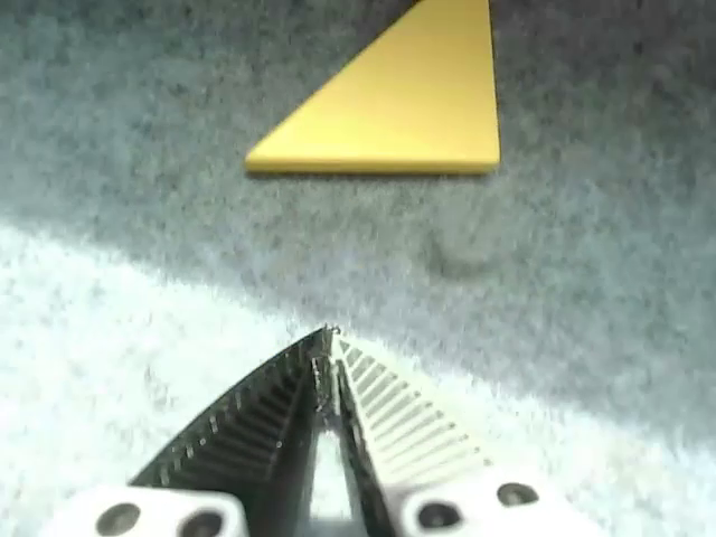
> How far away does the yellow triangle at pixel (414, 101) sit from the point where this was shot? Use a full sentence.
The distance from the camera to the yellow triangle at pixel (414, 101) is 0.133 m.
> If I drew a straight line from the grey carpeted bench at pixel (582, 337) to the yellow triangle at pixel (414, 101), how long would it be? Use a full sentence.
The Euclidean distance from the grey carpeted bench at pixel (582, 337) to the yellow triangle at pixel (414, 101) measures 0.077 m.
> is the camera less than 0.3 m away from the grey carpeted bench at pixel (582, 337)
Yes.
> I want to know how far point (699, 24) is from point (305, 45). Use a full sentence.
Measured point to point, point (699, 24) and point (305, 45) are 0.119 m apart.
> From where this photo was taken, how far away is point (107, 335)? Use a full sentence.
Seen from the camera, point (107, 335) lies at a depth of 0.126 m.
